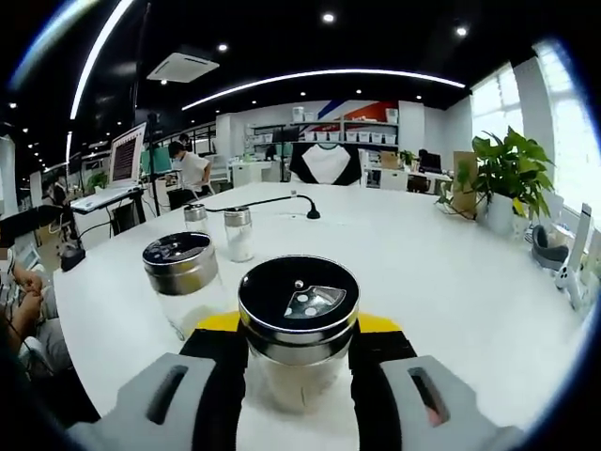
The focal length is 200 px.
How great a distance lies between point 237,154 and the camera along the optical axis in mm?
5882

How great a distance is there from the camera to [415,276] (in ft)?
0.885

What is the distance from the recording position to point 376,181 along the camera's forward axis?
132.33 inches

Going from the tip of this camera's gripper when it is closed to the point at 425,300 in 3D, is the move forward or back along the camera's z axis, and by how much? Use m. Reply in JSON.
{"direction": "forward", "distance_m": 0.088}

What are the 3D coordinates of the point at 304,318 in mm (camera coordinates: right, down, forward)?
(2, 36, 69)

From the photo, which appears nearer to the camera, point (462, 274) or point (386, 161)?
point (462, 274)

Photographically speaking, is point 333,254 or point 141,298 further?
point 333,254

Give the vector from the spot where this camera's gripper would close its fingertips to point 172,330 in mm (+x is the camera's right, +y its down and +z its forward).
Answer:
(-159, 68, 44)

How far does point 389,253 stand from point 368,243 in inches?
2.07

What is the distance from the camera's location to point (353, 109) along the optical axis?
4516 mm

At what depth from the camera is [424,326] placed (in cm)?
17.4

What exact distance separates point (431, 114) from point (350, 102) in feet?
7.283

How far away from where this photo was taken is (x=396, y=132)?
412.9cm

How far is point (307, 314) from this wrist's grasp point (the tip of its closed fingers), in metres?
0.061

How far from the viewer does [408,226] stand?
18.53 inches

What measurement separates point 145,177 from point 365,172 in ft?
9.314

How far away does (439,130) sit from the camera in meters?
3.688

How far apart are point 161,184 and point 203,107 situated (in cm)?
492.3

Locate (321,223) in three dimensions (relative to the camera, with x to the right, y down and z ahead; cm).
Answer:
(5.8, -0.4, 50.4)

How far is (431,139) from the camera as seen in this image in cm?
386.0

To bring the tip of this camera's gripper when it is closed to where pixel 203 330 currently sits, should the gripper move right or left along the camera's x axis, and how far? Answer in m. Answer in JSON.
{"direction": "left", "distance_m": 0.056}

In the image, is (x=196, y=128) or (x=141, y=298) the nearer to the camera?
(x=141, y=298)

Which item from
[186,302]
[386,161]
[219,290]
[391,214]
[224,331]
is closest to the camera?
[224,331]

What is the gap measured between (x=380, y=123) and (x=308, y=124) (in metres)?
1.945

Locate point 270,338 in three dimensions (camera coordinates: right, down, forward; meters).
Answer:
(-0.011, 0.044, 0.066)

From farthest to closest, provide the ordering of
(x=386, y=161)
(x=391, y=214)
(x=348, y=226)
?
(x=386, y=161) > (x=391, y=214) > (x=348, y=226)

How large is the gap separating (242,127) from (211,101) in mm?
1369
